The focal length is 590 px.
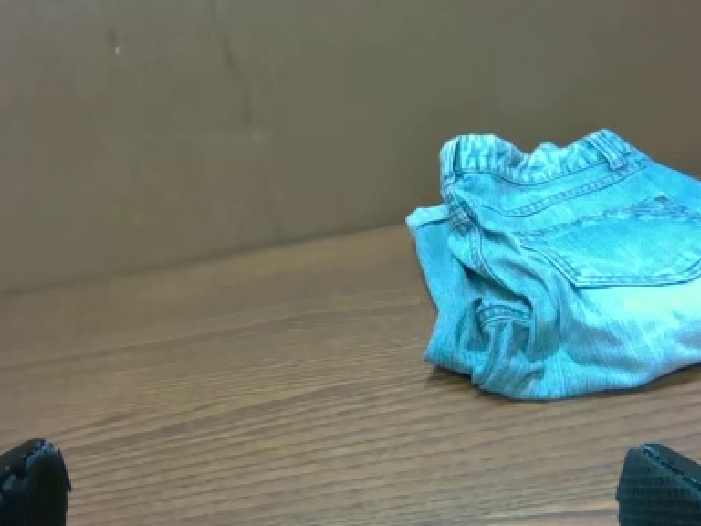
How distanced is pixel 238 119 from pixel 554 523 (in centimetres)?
45.9

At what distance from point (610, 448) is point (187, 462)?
0.827 feet

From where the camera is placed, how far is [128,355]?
0.510 meters

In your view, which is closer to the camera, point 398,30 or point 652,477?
point 652,477

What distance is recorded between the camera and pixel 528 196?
1.663 ft

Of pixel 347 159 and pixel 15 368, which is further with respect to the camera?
pixel 347 159

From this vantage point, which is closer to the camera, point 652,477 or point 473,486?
point 652,477

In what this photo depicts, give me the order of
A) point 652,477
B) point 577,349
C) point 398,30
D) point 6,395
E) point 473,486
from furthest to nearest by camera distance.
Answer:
1. point 398,30
2. point 6,395
3. point 577,349
4. point 473,486
5. point 652,477

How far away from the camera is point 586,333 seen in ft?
1.167

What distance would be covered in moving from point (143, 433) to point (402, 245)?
0.303 meters

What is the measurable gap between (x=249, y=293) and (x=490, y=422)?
290 millimetres

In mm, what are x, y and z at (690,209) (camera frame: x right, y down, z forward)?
(255, -41, 445)

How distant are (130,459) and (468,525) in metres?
0.225

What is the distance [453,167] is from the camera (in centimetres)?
51.6

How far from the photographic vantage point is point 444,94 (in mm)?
584

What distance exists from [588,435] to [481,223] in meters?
0.191

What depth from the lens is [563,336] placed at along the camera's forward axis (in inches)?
14.49

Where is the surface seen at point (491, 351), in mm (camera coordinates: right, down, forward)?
(87, 55, 368)

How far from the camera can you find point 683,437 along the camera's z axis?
0.318 metres

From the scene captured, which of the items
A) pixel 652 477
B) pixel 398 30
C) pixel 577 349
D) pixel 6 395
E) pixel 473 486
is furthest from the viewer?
pixel 398 30

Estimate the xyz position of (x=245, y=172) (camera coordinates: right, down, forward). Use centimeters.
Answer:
(-11.0, -9.5, 62.1)

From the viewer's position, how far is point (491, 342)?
1.208ft

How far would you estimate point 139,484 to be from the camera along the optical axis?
1.206 feet
